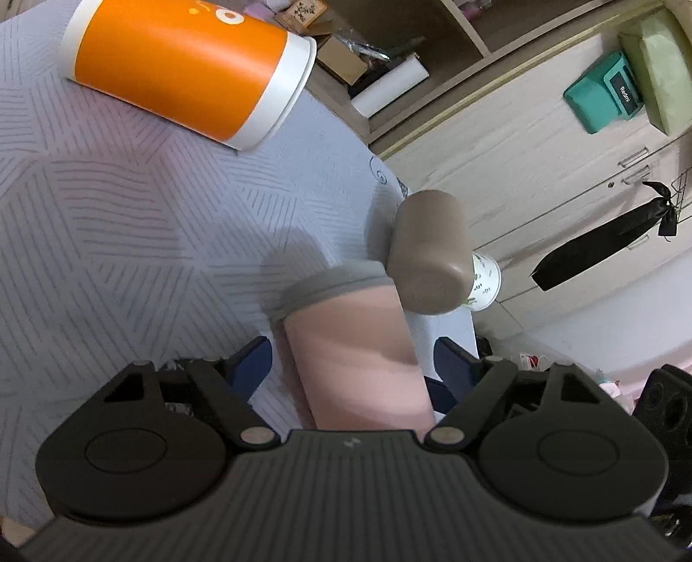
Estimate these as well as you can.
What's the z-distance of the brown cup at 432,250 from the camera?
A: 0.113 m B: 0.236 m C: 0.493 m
B: 0.236 m
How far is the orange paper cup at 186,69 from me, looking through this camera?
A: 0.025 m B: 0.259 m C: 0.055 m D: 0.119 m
D: 0.119 m
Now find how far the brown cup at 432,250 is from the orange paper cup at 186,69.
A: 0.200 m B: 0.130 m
A: 0.200 m
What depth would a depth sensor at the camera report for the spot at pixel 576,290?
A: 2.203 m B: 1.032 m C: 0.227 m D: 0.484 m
B: 1.032 m
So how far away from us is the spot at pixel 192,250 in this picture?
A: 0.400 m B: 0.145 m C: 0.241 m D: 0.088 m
B: 0.145 m
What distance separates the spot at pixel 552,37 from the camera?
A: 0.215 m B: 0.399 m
B: 0.399 m
